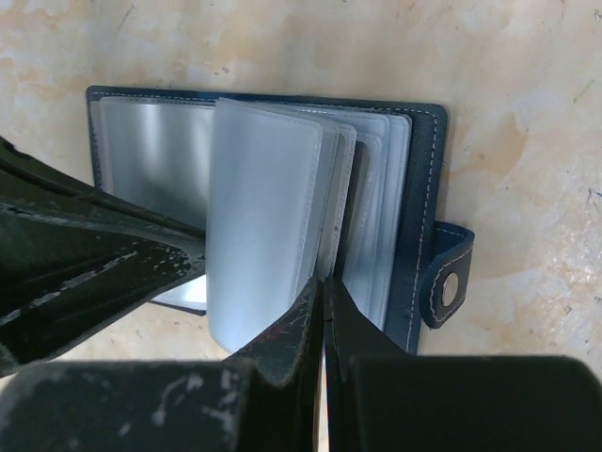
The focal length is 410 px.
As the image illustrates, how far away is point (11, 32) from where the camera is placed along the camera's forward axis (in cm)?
21.6

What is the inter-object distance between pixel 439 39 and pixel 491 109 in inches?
1.17

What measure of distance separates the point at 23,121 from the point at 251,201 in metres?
0.155

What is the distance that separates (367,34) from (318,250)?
3.13 inches

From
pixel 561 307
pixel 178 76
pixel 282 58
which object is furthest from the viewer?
pixel 178 76

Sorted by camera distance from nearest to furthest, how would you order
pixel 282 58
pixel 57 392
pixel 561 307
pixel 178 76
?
1. pixel 57 392
2. pixel 561 307
3. pixel 282 58
4. pixel 178 76

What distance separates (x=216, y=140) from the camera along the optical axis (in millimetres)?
158

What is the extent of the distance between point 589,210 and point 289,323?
0.345 feet

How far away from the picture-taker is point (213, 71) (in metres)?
0.173

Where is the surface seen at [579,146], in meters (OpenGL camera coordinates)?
(0.090, 0.026, -0.123)

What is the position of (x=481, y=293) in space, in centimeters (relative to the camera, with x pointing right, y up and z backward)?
(6.7, -2.5, -14.6)

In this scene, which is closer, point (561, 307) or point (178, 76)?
point (561, 307)

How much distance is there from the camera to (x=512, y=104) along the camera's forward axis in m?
0.128

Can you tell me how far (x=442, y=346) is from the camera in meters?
0.156

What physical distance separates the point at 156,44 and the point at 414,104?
116mm

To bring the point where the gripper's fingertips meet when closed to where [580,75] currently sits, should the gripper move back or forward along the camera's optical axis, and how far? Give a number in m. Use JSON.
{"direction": "back", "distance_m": 0.030}

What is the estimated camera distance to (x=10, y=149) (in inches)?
5.76

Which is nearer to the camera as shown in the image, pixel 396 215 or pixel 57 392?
pixel 57 392

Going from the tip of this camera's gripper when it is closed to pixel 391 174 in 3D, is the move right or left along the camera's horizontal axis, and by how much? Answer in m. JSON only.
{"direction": "right", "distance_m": 0.023}

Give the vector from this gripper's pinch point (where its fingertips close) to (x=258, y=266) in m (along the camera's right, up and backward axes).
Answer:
(-0.025, 0.006, -0.009)

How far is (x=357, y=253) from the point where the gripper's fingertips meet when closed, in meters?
0.018

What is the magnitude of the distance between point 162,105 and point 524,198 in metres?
0.149

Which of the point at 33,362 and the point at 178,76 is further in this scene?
the point at 178,76

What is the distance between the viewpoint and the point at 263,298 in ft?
0.520

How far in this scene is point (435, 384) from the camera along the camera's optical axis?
0.031 metres

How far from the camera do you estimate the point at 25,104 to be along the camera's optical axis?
223 mm

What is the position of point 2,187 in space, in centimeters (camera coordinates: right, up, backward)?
(-8.7, 1.1, -12.5)
